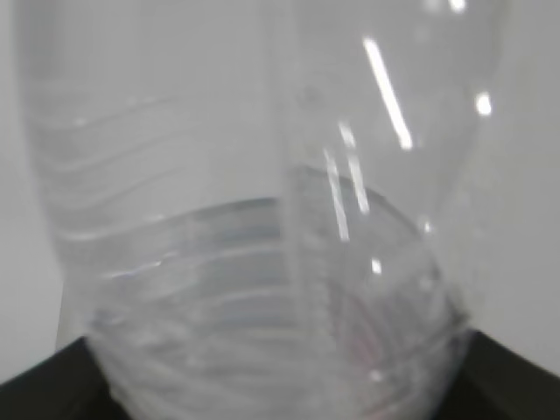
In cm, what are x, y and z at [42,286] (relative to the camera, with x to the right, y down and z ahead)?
(-21.2, 8.2, 38.3)

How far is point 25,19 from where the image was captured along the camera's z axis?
0.36 m

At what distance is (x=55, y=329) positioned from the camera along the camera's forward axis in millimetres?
396

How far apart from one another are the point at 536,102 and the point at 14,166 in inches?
16.65

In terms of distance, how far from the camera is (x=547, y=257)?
319 mm

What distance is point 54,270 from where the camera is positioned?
40.3cm

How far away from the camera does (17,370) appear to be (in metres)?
0.34

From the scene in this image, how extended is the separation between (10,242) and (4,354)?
0.09m

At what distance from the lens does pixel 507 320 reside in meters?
0.32

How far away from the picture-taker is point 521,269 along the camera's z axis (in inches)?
12.64

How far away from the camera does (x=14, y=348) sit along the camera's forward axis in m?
0.34

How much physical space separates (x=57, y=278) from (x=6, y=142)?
5.22 inches

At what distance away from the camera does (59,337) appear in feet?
1.30

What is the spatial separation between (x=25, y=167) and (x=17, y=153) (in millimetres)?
13

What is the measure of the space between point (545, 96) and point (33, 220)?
1.423ft

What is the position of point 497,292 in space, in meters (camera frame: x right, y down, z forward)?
(0.161, 0.074, 0.323)

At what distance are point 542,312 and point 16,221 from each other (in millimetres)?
416

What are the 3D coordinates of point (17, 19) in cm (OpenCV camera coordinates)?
(-21.9, -14.5, 35.9)
